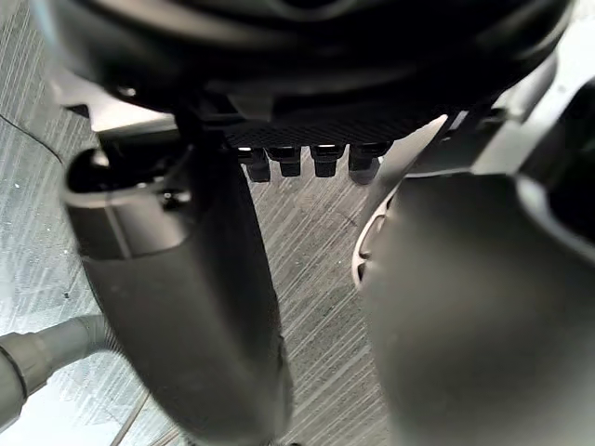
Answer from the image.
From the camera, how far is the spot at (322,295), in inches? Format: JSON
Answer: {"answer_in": 26.4}
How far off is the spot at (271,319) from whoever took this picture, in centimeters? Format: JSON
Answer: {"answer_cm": 7.0}
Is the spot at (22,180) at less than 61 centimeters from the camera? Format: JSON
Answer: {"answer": false}
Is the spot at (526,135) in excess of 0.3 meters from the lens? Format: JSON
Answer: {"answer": false}
